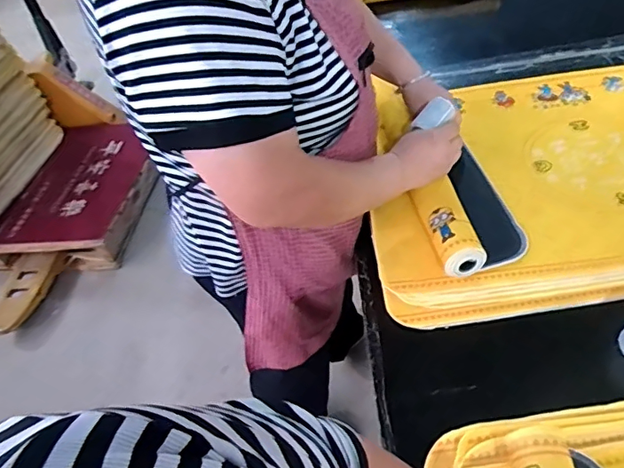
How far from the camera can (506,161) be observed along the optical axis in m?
0.852

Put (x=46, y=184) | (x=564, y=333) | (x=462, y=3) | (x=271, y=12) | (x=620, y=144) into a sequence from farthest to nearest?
(x=46, y=184) > (x=462, y=3) > (x=620, y=144) > (x=564, y=333) > (x=271, y=12)

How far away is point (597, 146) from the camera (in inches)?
34.09

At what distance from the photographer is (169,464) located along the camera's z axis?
0.211m

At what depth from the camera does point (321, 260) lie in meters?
0.798

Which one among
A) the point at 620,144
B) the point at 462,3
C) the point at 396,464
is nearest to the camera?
the point at 396,464

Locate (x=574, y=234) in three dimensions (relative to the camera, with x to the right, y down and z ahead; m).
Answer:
(0.396, 0.000, 0.735)

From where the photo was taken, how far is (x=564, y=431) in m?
0.559

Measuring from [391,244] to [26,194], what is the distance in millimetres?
2156

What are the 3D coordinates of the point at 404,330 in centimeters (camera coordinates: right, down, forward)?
(13.1, 13.6, 69.9)

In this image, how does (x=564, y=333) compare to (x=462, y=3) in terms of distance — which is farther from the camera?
(x=462, y=3)

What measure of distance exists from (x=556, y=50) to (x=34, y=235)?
7.086 ft

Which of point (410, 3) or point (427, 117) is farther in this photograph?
point (410, 3)

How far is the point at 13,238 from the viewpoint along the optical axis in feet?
7.443

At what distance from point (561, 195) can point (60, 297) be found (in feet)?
6.565

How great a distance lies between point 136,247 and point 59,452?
2.084 m

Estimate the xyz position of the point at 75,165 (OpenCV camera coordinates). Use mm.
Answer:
(-1124, -326, 2497)

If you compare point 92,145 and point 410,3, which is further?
point 92,145

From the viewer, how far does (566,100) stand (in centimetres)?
96.0

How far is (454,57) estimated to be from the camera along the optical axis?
46.96 inches

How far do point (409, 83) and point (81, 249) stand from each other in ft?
5.717

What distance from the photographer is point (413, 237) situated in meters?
0.756

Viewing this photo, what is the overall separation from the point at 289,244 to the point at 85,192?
185.9cm
